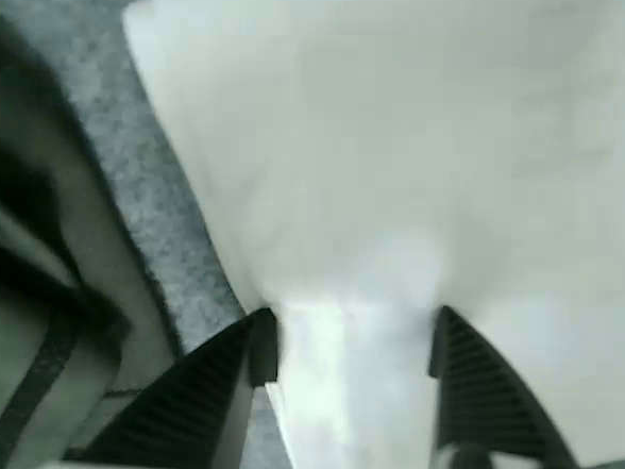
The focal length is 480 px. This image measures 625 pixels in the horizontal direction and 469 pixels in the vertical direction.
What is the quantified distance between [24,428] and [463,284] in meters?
0.114

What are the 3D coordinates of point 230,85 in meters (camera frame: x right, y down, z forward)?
(-0.016, -0.030, 0.096)

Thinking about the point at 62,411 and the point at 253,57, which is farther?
the point at 62,411

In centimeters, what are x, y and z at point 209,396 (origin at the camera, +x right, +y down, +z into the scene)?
(-2.0, 3.2, 9.4)

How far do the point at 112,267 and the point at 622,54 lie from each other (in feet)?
0.383

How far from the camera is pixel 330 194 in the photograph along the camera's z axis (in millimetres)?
108

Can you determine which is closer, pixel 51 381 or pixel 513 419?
pixel 513 419

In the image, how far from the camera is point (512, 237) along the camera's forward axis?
0.116 meters

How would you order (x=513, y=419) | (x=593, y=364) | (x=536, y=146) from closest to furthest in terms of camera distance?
(x=513, y=419)
(x=536, y=146)
(x=593, y=364)

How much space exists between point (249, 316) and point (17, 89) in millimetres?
68

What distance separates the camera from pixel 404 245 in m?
0.115

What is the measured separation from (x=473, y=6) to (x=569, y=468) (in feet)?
0.270

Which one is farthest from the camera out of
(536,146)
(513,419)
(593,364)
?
(593,364)

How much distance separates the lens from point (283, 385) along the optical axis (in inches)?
5.19

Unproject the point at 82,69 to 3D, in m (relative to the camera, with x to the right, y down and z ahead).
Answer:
(-0.045, -0.032, 0.093)

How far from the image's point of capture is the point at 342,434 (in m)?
0.140

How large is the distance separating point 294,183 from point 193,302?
0.040 m

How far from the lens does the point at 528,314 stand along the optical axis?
127 mm

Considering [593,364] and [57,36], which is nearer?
[57,36]

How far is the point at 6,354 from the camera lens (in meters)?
0.101

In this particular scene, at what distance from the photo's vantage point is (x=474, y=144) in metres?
0.105

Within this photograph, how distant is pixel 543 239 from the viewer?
0.117 meters

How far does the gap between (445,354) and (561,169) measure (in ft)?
0.160
